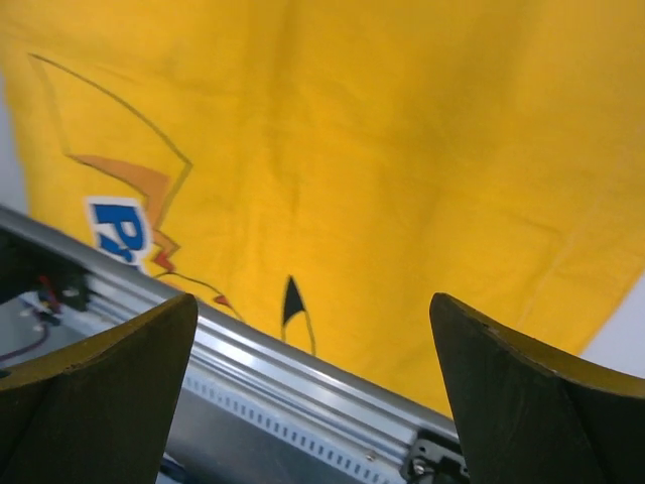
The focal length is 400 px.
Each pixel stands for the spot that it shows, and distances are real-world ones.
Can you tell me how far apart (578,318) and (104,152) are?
40.2 cm

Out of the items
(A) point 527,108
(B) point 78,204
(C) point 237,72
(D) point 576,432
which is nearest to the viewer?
(D) point 576,432

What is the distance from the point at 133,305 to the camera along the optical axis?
1.477 feet

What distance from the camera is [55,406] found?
6.9 centimetres

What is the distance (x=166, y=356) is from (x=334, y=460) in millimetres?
370

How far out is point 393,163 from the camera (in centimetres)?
25.7

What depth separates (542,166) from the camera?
223mm

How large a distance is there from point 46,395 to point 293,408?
37.4 cm

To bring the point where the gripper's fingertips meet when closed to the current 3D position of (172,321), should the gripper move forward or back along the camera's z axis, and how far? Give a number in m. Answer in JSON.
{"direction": "back", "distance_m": 0.025}

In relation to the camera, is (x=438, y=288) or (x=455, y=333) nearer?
(x=455, y=333)

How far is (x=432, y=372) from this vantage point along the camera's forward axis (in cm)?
32.1

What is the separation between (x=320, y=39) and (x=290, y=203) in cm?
11.4

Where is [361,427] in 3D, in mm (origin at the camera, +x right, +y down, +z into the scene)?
(38, 179, 388)

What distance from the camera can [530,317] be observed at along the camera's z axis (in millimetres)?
266

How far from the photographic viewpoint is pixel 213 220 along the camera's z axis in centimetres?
34.1

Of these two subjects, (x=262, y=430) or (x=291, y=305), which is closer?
(x=291, y=305)

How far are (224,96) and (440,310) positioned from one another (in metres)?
0.23

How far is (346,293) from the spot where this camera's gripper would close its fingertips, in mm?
174

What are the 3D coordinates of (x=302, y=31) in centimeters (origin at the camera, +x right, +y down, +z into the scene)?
(-1.2, -13.2, 24.2)

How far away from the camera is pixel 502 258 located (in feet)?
0.84

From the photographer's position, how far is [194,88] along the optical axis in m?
0.29

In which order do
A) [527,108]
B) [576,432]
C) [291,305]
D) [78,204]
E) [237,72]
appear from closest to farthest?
[576,432]
[527,108]
[237,72]
[291,305]
[78,204]

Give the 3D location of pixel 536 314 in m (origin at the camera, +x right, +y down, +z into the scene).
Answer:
(0.144, 0.046, 0.264)

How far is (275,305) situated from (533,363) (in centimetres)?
28.9

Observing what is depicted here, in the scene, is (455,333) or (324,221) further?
(324,221)

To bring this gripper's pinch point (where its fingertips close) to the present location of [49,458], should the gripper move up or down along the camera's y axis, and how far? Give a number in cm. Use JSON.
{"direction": "down", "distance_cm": 1.7}

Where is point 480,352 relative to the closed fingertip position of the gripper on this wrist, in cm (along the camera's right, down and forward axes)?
(4.6, 0.8, -4.4)
